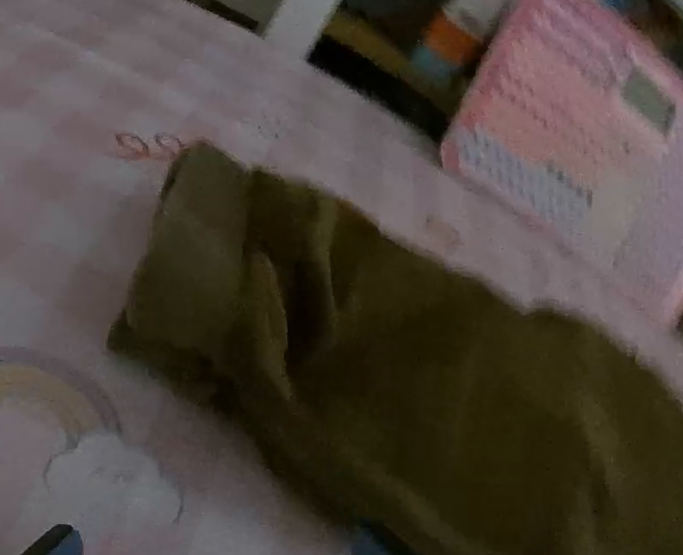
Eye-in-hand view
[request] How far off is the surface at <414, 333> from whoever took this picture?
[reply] Approx. 0.263 m
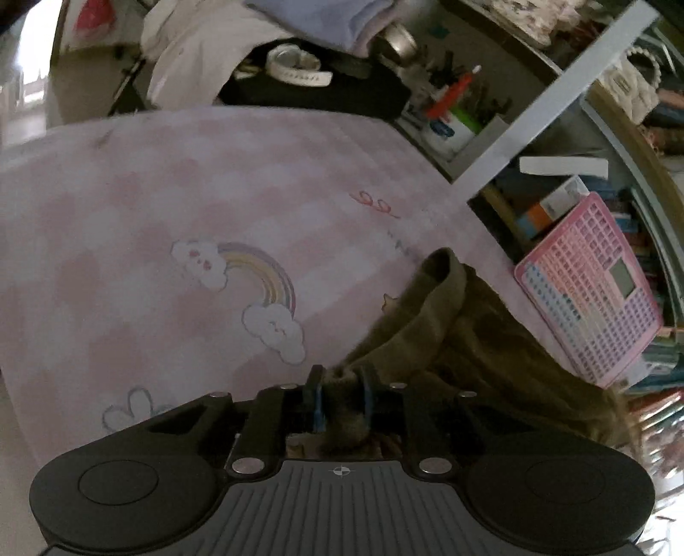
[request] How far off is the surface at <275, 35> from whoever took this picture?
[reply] Approx. 0.324 m
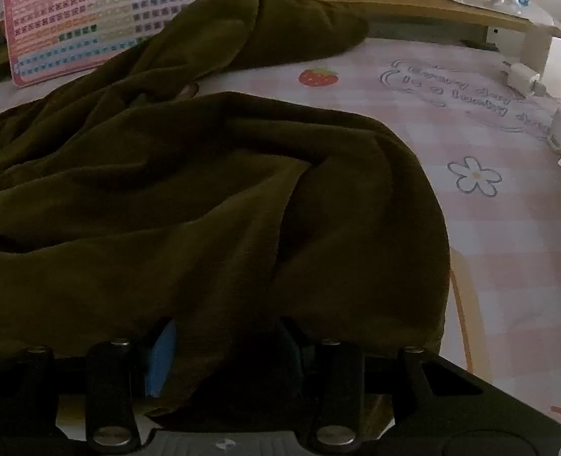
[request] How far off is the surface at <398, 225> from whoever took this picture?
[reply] Approx. 0.161 m
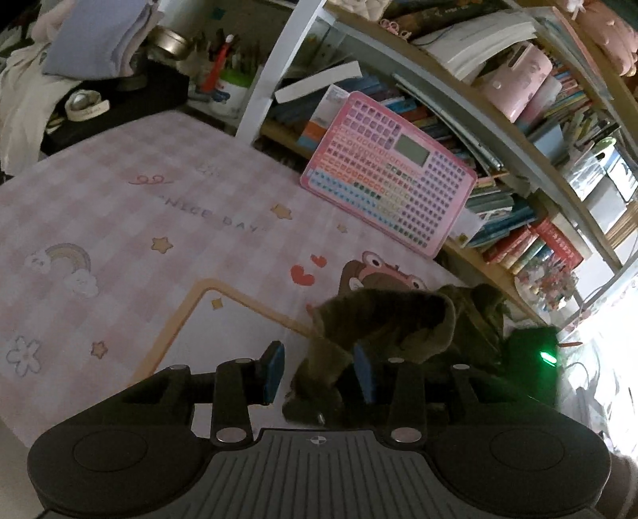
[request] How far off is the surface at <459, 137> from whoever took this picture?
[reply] Approx. 0.491 m
